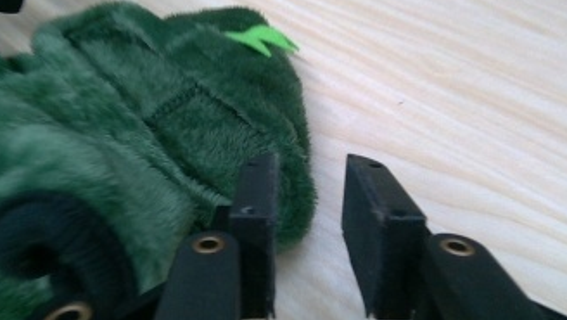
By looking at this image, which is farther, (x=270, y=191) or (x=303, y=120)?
(x=303, y=120)

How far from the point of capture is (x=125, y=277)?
82 millimetres

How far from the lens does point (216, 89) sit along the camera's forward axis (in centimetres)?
14.1

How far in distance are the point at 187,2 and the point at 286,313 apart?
7.13 inches

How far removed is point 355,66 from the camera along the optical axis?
19.4 cm

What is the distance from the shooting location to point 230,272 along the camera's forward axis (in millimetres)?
62

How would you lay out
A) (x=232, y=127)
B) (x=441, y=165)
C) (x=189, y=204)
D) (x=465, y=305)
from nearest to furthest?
1. (x=465, y=305)
2. (x=189, y=204)
3. (x=232, y=127)
4. (x=441, y=165)

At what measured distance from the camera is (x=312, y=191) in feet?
0.399

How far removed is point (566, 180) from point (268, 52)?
0.445ft

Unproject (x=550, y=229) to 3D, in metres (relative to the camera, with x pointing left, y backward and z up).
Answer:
(-0.104, -0.148, -0.027)

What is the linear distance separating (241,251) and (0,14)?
0.233m

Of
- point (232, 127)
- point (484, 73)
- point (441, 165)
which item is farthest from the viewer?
point (484, 73)

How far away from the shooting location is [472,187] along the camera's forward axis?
158mm

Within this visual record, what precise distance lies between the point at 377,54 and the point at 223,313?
0.175 metres

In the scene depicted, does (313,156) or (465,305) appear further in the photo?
(313,156)

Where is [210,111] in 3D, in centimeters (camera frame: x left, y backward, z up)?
(2.8, -14.4, 1.9)

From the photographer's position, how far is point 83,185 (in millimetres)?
100

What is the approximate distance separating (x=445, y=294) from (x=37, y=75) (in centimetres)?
14.2

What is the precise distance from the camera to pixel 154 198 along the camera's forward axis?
0.096 m

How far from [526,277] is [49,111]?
181 millimetres

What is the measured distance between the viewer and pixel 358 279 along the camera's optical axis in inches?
3.49

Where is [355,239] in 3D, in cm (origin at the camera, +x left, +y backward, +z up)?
(-1.7, -9.2, -1.9)
